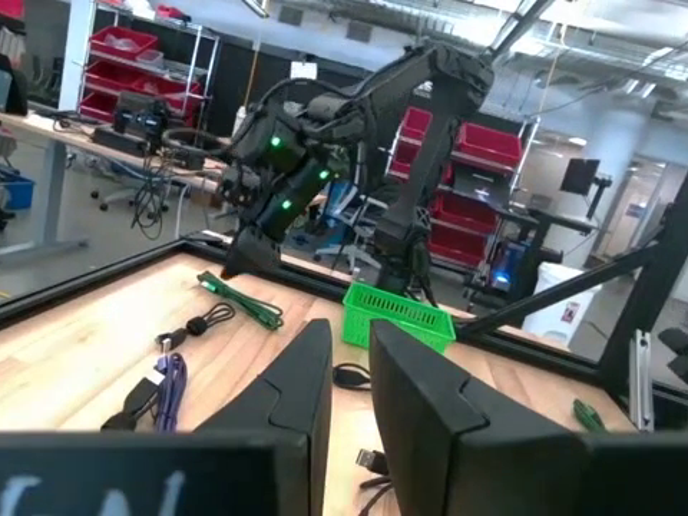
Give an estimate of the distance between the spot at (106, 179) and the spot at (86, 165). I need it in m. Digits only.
0.24

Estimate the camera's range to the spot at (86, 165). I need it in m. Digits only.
4.34

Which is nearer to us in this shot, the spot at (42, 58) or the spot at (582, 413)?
spot at (582, 413)

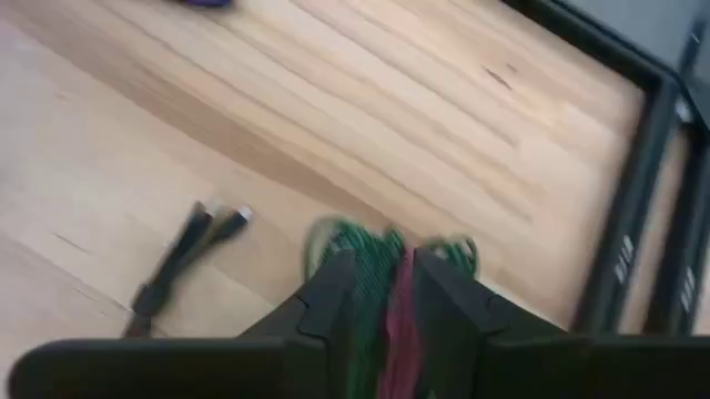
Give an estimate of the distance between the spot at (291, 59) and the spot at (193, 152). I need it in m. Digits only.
0.11

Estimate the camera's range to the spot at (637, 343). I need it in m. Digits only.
0.04

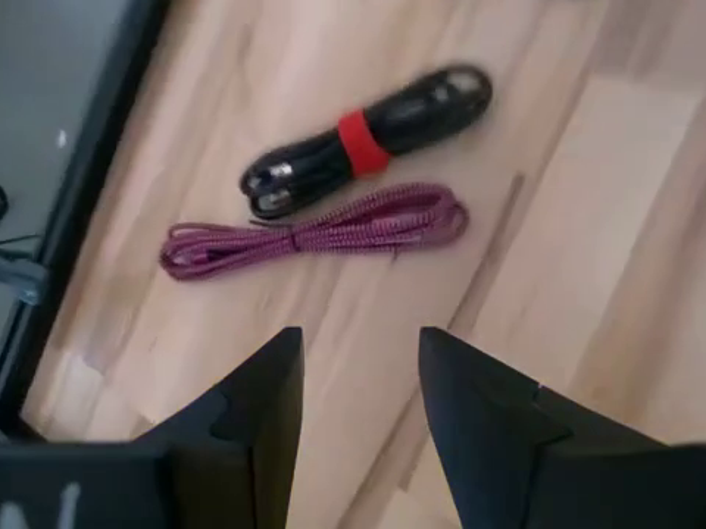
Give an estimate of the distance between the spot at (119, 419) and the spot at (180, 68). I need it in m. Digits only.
0.22

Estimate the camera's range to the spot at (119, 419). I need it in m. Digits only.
0.28

